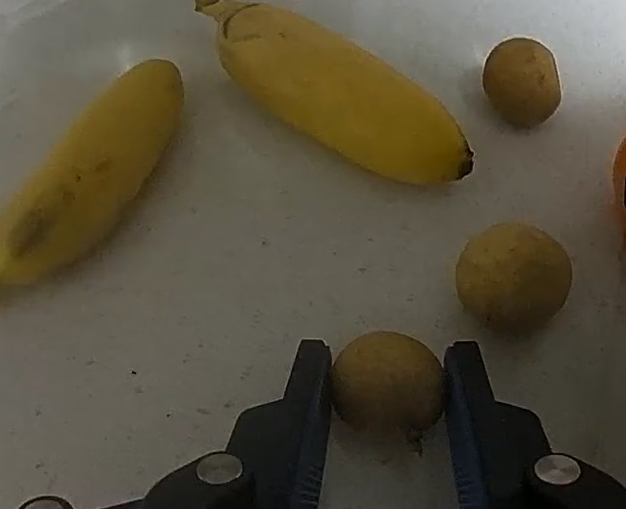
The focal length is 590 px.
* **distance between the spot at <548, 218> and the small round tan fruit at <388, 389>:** 78 millimeters.
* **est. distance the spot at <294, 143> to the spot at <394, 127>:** 37 millimeters.
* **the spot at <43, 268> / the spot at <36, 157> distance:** 58 millimeters.
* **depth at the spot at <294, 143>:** 176 millimeters.
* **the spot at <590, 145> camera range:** 173 millimeters.
